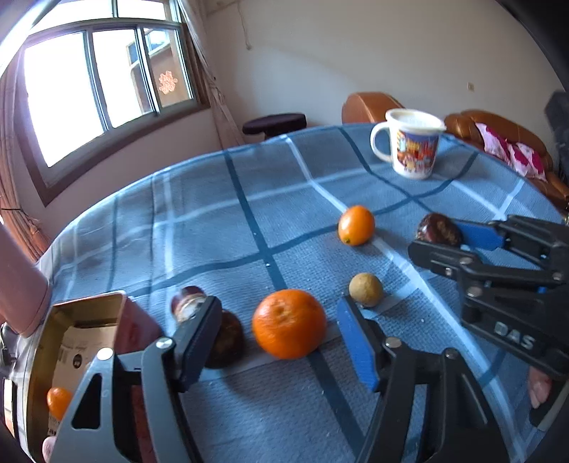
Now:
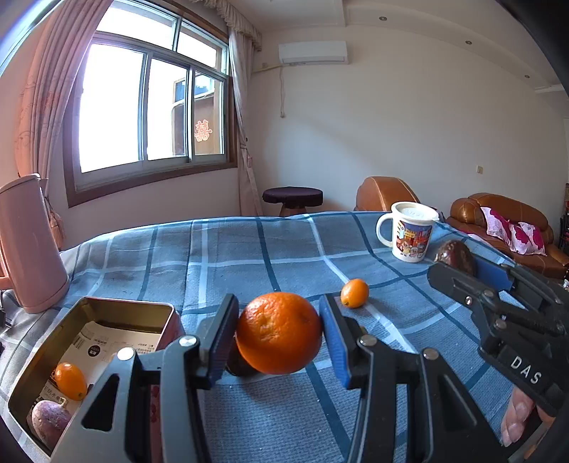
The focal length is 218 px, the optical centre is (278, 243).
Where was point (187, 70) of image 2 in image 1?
[134, 30]
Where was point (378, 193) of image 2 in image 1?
[365, 109]
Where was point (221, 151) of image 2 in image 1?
[190, 97]
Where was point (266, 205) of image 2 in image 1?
[248, 138]
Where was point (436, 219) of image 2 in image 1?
[441, 128]
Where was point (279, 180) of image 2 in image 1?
[257, 110]
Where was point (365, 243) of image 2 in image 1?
[359, 159]
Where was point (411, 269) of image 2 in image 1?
[420, 187]
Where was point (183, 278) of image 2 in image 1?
[149, 245]
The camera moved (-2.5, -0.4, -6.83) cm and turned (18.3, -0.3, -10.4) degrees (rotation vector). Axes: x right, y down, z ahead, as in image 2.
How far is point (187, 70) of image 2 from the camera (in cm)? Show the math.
Same point in image 1: (134, 30)
Lens distortion: too large to triangulate
Depth by eye ≈ 132.8 cm
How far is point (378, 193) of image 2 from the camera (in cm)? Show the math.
Same point in image 1: (365, 109)
Lens distortion: too large to triangulate
Depth by eye ≈ 125.2 cm
